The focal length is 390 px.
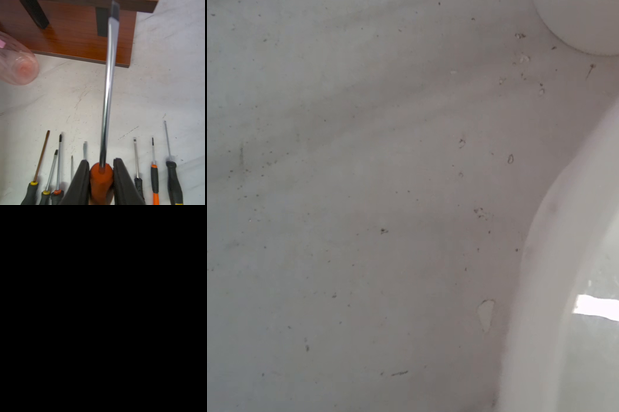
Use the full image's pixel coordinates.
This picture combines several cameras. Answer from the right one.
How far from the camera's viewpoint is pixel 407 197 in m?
0.170

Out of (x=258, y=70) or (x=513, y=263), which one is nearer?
(x=513, y=263)

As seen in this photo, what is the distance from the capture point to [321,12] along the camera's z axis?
7.61 inches

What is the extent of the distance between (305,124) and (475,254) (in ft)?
0.278

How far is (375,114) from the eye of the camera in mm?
180

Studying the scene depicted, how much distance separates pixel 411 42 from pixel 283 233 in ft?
0.303

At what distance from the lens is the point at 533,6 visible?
185 mm

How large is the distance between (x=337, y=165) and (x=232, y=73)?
5.5 cm

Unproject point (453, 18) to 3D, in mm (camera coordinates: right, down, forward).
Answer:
(20, -81, 187)

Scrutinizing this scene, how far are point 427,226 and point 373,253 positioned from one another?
0.023 metres

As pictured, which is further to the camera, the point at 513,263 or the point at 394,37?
the point at 394,37

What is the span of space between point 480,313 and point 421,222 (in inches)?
1.65

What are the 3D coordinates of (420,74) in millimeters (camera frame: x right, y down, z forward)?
(5, -54, 182)

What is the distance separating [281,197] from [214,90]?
0.049m

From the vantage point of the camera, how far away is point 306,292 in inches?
6.49

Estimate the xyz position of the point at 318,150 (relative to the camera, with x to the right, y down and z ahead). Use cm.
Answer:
(-3.5, -2.0, 17.8)

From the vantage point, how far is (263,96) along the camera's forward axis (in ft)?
0.610

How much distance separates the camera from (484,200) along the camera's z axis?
16.6 centimetres

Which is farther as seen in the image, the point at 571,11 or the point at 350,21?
the point at 350,21

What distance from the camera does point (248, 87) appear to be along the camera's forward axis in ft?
0.615

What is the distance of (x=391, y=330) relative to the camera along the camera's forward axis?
0.158m
